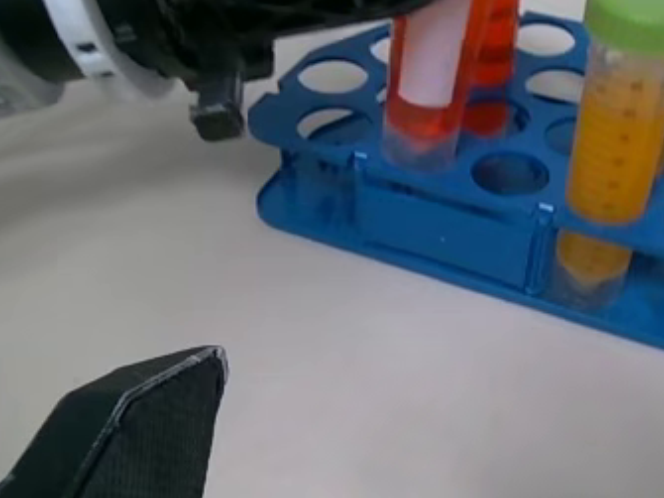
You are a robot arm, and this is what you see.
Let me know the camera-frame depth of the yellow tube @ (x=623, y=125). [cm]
I'd say 23.8 cm.
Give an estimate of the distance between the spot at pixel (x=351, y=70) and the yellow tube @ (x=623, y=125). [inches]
Roughly 5.9 in.
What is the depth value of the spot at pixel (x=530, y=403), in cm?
26.6 cm.
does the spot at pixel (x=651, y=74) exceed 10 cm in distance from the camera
yes
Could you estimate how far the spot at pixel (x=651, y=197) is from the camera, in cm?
Close to 27.2 cm.
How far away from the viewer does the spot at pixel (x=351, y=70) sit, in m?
0.358 m.
